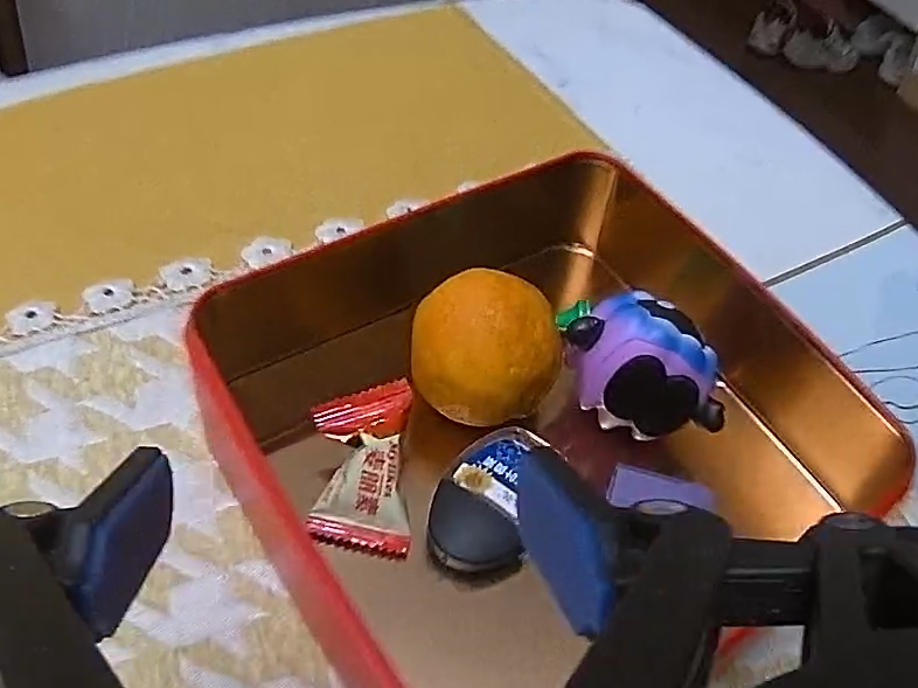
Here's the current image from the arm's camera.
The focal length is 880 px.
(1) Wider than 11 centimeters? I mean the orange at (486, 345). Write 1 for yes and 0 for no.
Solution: 0
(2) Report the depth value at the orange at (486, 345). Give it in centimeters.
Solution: Roughly 28 centimeters
